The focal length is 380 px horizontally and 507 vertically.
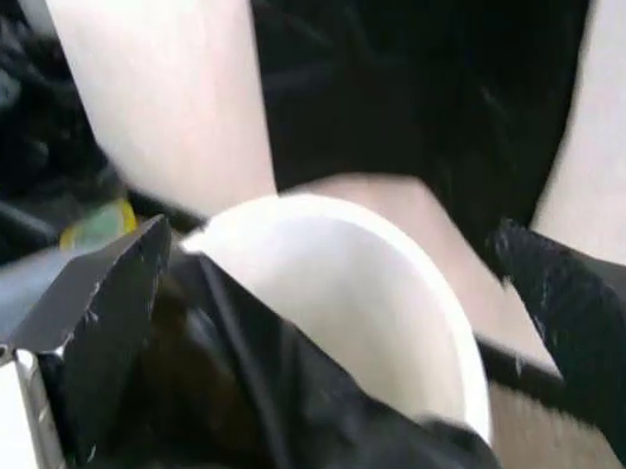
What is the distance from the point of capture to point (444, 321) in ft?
0.962

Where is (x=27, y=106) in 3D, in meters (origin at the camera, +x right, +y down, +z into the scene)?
(-0.528, -0.176, 0.664)

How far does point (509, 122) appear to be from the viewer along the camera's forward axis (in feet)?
1.012

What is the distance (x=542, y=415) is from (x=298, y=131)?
1.375 ft

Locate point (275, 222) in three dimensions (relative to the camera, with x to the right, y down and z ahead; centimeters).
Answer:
(-3.6, -0.9, 36.0)

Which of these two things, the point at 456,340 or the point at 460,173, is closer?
the point at 456,340

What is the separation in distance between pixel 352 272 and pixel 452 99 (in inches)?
5.87

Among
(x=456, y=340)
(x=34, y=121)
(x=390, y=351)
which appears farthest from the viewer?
(x=34, y=121)

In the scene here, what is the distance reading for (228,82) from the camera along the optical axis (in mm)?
501

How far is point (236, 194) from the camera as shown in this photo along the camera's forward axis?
61.2 cm

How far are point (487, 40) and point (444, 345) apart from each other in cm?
17.7

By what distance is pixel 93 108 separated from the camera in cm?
68.1

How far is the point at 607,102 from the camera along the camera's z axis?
322 mm

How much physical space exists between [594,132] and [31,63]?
0.834 metres

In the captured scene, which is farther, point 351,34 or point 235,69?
point 235,69

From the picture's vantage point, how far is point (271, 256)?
0.373 metres

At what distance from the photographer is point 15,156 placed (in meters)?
0.665

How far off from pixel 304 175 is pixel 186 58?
0.223 meters

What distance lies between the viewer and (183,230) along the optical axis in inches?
29.04

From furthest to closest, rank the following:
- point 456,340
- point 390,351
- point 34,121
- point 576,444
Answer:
point 34,121 > point 576,444 > point 390,351 > point 456,340

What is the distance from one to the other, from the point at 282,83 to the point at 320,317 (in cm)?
18.6

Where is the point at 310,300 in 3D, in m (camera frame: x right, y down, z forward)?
(-0.004, 0.051, 0.399)

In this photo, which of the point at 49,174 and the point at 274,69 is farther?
the point at 49,174
